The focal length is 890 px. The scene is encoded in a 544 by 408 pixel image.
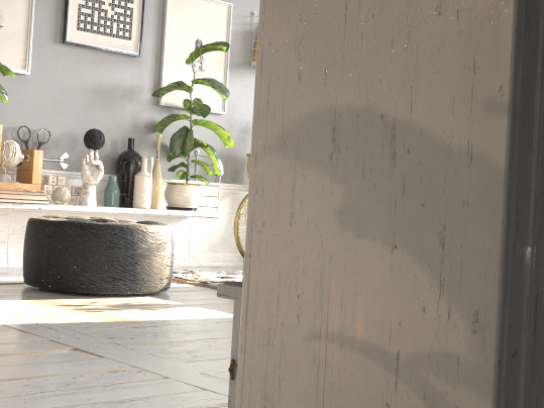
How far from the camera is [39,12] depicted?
5410mm

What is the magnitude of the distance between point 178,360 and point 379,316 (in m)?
1.63

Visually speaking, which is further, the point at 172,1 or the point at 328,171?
the point at 172,1

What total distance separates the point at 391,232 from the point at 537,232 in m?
0.17

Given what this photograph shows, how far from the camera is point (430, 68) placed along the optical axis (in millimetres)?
1052

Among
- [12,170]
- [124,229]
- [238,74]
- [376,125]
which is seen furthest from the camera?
[238,74]

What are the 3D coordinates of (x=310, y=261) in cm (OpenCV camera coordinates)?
(5, 8, 118)

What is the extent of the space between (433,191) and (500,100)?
131mm

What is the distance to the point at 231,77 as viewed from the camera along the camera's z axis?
647cm

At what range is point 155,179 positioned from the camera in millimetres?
5758

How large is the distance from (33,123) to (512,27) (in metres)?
4.77

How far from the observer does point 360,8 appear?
114 centimetres

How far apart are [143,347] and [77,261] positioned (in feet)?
4.40

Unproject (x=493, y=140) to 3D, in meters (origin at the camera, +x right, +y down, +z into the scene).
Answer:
(0.24, -0.07, 0.99)

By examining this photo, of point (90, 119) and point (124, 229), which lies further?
point (90, 119)

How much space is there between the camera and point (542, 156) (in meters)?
1.01

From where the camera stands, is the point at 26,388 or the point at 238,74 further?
the point at 238,74

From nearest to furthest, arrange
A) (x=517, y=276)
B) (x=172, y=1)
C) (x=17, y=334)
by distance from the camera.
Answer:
(x=517, y=276) → (x=17, y=334) → (x=172, y=1)

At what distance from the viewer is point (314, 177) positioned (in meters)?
1.18

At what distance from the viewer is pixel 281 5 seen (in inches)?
49.0

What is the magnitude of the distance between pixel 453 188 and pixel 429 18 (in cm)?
21

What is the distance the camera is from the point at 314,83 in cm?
119

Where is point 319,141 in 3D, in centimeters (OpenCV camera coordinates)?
(6, -8, 118)
